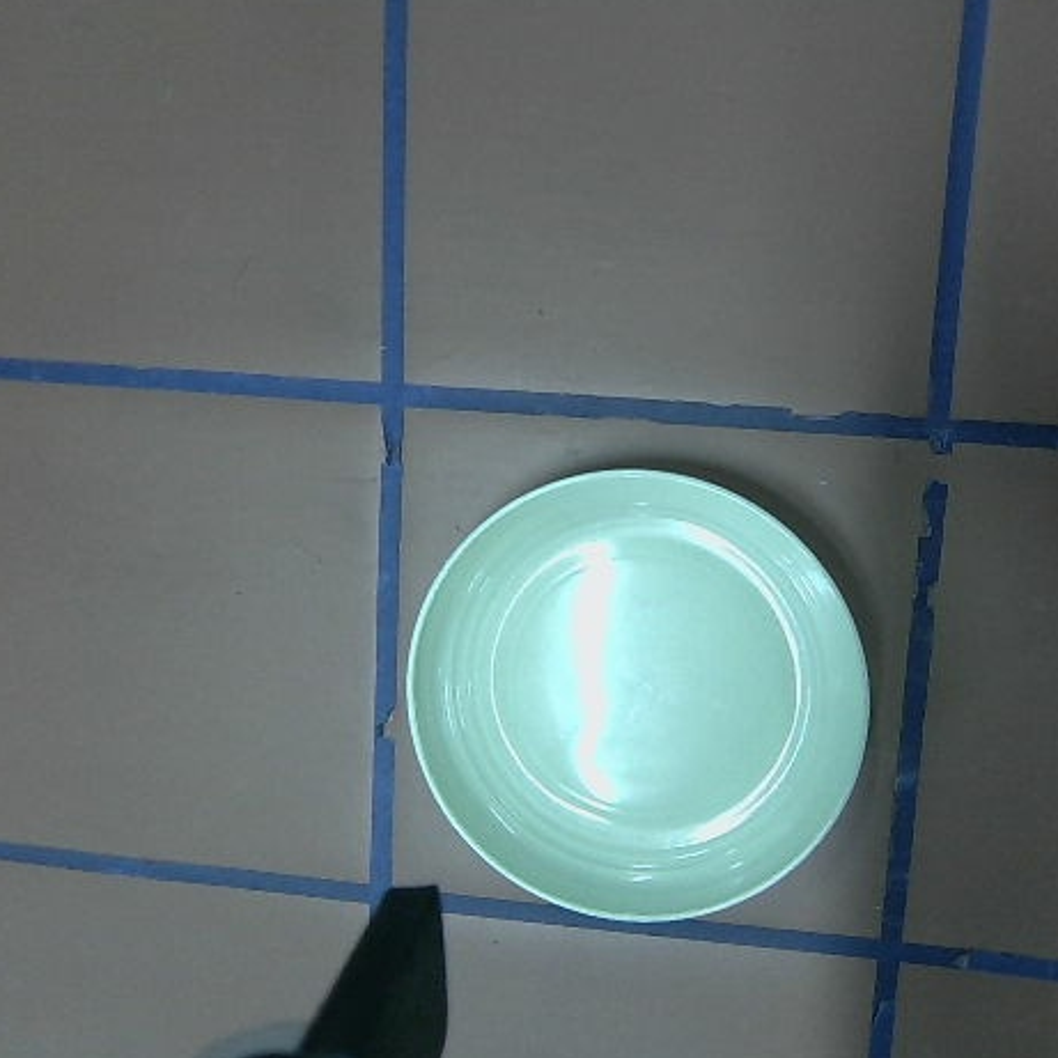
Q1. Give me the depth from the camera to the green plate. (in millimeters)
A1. ~482 millimeters

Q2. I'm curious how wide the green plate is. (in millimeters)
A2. ~205 millimeters

